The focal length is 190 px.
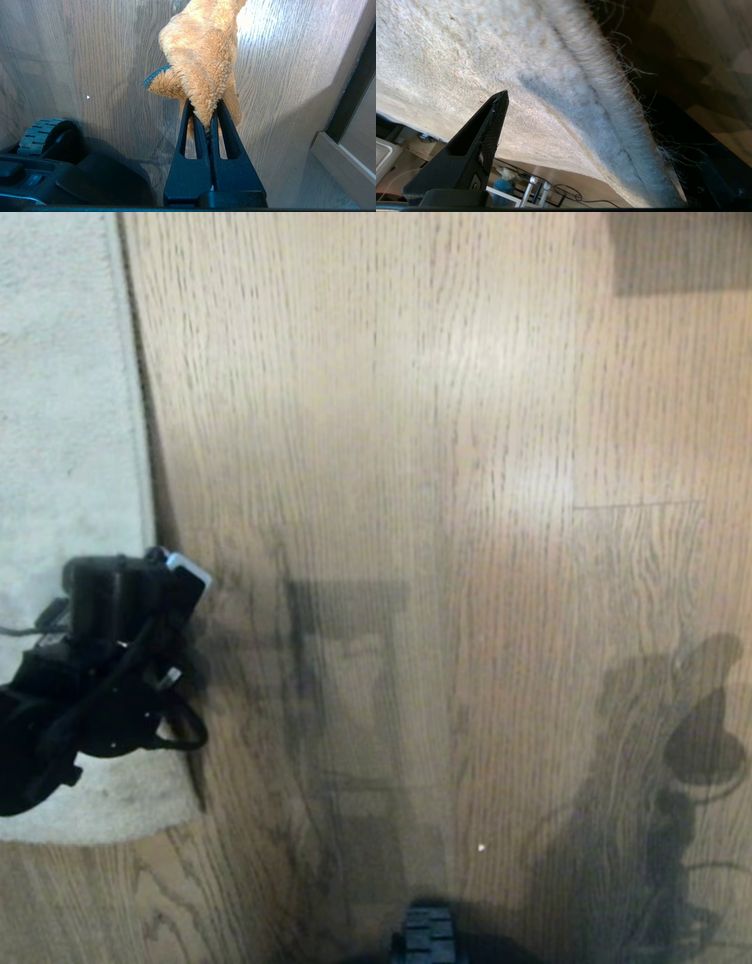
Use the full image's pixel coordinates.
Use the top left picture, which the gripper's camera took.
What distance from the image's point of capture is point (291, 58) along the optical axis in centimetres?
41.1

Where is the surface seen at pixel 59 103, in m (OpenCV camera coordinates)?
(-0.327, -0.004, 0.482)

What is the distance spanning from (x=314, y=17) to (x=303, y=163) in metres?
0.38

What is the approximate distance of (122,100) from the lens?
46.8 cm

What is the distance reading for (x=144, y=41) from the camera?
1.346 ft

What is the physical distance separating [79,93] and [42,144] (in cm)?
14.0

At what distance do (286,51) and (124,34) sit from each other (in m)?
0.35

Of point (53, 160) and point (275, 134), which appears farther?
point (275, 134)

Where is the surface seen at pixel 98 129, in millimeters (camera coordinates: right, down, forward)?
(-239, 64, 508)

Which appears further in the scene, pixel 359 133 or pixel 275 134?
pixel 275 134

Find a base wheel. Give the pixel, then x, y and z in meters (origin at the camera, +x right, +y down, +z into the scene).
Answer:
[43, 132], at (-0.306, 0.058, 0.401)

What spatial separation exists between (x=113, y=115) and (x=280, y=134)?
1.441 ft

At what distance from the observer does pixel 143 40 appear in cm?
40.9

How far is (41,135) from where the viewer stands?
0.40 m

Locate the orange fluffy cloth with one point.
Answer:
[202, 53]

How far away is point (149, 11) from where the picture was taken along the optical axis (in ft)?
1.26

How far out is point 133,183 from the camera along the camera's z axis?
48.1 centimetres

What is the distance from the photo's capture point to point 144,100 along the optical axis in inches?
18.31
